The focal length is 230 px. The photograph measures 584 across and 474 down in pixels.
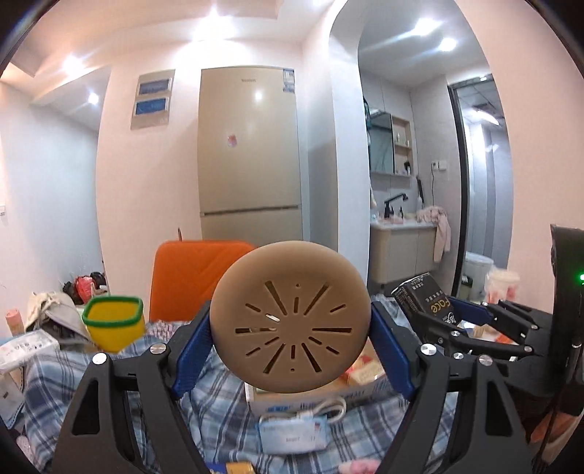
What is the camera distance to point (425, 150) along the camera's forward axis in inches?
72.17

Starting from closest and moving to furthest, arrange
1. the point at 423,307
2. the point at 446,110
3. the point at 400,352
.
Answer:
1. the point at 400,352
2. the point at 423,307
3. the point at 446,110

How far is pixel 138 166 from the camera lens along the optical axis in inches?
50.37

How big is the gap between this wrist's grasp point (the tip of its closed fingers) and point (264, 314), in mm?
36

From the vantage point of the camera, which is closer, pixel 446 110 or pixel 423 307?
pixel 423 307

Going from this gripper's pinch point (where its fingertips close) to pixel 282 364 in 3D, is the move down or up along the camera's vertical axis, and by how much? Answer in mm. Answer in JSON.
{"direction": "down", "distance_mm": 24}

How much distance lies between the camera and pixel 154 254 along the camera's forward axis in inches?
55.95

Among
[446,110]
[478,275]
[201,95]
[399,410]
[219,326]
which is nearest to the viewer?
[219,326]

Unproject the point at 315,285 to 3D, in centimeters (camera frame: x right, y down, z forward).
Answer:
(1.1, 1.9, 9.9)

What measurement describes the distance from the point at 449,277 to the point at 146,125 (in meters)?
2.860

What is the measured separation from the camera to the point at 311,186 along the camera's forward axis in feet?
5.462

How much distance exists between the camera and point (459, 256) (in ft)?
5.351

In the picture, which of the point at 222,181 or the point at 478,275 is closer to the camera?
the point at 222,181

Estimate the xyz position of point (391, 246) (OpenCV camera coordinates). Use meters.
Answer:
(0.704, 0.023, 1.459)

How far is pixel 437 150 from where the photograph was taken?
169.1 centimetres

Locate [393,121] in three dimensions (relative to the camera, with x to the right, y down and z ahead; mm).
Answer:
(991, -1175, 1775)

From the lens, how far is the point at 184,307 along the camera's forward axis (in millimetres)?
577

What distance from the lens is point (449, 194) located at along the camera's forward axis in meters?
1.653

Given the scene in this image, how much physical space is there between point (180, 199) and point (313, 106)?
3.861 ft

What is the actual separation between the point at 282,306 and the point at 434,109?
245.8cm

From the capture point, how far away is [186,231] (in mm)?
1465

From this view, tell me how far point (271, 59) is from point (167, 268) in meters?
1.803

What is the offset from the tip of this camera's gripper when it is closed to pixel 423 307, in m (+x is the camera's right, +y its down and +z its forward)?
(0.114, 0.020, 0.032)

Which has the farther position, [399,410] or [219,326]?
[399,410]

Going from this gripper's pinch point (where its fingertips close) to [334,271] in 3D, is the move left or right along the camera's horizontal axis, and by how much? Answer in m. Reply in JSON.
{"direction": "right", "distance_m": 0.020}

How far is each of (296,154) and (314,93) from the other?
2.337ft

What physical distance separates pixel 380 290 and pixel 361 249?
783mm
